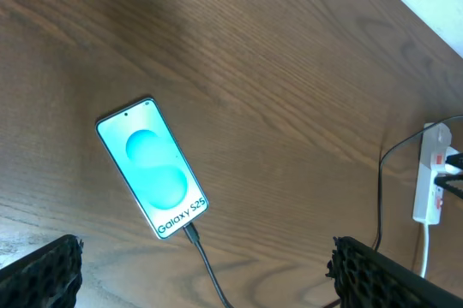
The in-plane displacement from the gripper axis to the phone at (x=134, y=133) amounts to 8 centimeters to the left and 4 centimeters down.
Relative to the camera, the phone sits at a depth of 29 centimeters.
